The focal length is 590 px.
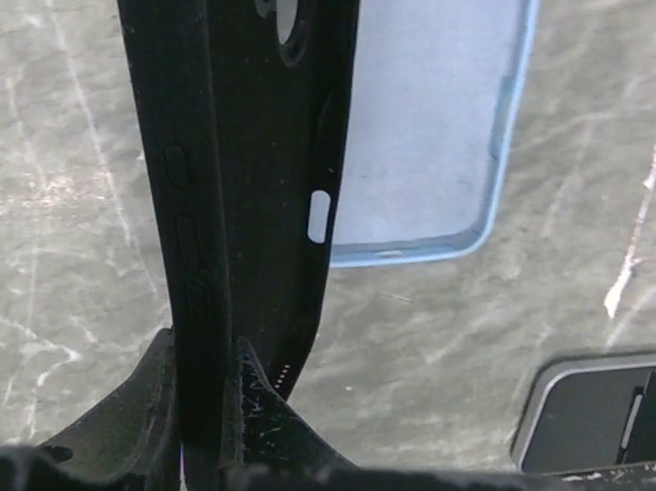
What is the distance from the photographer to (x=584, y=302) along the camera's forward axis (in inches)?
11.24

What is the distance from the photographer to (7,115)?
0.612 feet

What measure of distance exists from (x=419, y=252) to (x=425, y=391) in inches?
3.16

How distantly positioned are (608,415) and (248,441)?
28.4cm

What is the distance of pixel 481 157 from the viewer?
23.5 cm

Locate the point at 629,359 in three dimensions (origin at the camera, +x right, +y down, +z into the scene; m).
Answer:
(0.142, 0.055, 0.302)

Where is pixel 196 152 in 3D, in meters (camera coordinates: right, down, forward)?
(-0.021, -0.015, 0.093)

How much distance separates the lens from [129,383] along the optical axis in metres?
0.10

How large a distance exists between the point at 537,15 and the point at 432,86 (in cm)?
4.2

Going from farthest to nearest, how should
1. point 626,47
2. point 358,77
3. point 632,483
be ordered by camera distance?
point 632,483, point 626,47, point 358,77

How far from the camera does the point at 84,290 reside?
22.1cm

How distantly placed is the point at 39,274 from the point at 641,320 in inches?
10.65

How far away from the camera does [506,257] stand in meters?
0.26

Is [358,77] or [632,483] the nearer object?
[358,77]

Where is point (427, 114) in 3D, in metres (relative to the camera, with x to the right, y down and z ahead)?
(0.035, -0.047, 0.222)

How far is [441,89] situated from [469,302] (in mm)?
97

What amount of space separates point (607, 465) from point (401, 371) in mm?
143

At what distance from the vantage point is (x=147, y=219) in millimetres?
215

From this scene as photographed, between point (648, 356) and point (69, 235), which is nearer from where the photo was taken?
point (69, 235)

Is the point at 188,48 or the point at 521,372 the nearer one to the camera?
the point at 188,48

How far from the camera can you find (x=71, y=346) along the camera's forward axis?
23.1 centimetres

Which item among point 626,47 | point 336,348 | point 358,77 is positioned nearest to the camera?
point 358,77

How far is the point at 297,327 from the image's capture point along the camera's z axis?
0.678 feet
